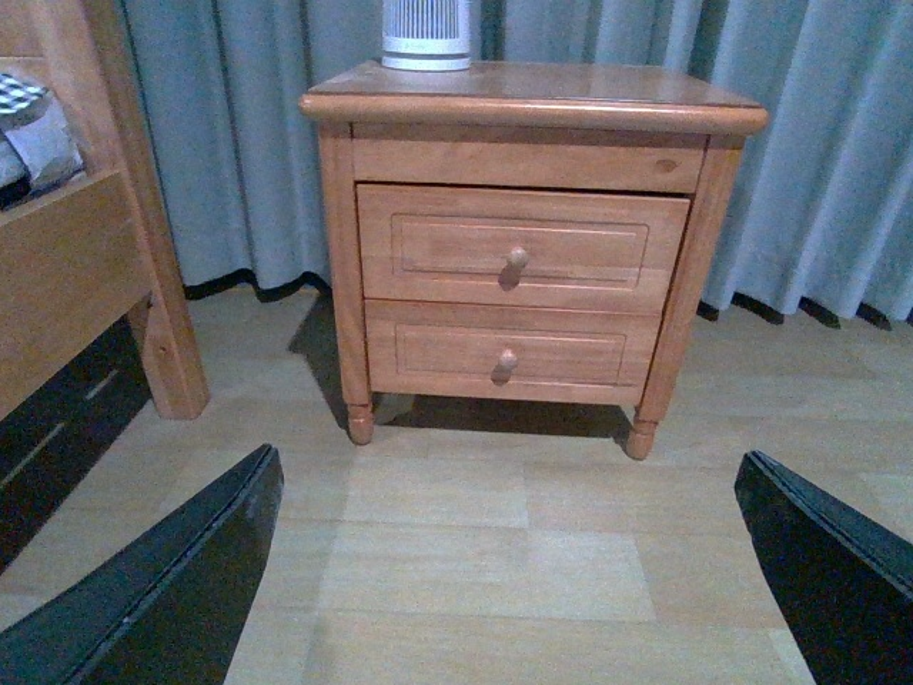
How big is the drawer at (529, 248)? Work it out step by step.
Actual span ≈ 35.6 cm
Opposite edges: (360, 239), (675, 256)
Span in pixels = sqrt((675 - 360)^2 + (256 - 239)^2) = 315 px
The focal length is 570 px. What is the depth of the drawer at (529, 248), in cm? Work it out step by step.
Depth = focal length * actual span / span in pixels = 570 * 35.6 / 315 = 64.4 cm
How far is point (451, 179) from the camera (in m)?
0.601
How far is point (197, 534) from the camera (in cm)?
7.5
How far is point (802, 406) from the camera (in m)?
0.949
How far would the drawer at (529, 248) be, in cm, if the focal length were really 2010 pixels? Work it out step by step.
Depth = focal length * actual span / span in pixels = 2010 * 35.6 / 315 = 227.2 cm
